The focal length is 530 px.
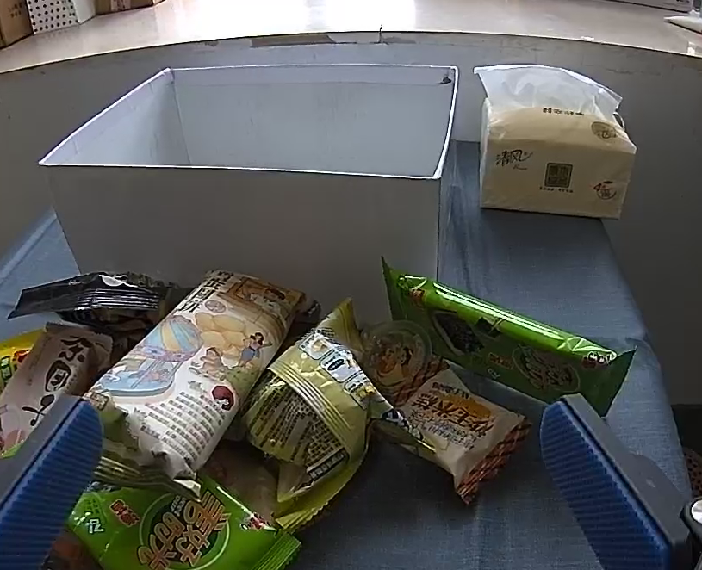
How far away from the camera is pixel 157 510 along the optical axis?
225mm

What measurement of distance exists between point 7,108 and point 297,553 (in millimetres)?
700

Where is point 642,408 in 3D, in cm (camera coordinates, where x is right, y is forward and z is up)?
(18.4, 29.2, -8.0)

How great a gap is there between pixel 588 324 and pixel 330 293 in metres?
0.185

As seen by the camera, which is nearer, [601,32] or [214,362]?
[214,362]

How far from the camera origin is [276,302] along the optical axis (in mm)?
310

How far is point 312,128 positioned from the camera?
489 millimetres

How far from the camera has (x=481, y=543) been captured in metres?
0.241

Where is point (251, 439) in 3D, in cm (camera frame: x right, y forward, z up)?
(-4.8, 25.3, -7.7)

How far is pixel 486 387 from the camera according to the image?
1.047 feet

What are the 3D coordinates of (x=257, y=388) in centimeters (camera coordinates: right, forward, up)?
(-4.6, 26.0, -5.2)

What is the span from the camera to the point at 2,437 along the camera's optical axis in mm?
259

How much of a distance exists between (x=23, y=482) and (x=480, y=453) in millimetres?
230

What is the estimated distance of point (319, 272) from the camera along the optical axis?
34.0cm

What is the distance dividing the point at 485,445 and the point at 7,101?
726 mm

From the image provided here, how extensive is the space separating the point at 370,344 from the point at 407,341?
25 mm

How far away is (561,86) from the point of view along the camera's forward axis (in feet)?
1.318

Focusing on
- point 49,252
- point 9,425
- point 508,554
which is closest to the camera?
point 508,554

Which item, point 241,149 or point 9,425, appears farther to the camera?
point 241,149

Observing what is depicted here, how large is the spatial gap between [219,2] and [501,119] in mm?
549

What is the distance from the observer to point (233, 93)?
1.588 feet

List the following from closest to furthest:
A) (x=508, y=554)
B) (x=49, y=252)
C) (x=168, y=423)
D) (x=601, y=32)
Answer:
(x=168, y=423) < (x=508, y=554) < (x=49, y=252) < (x=601, y=32)
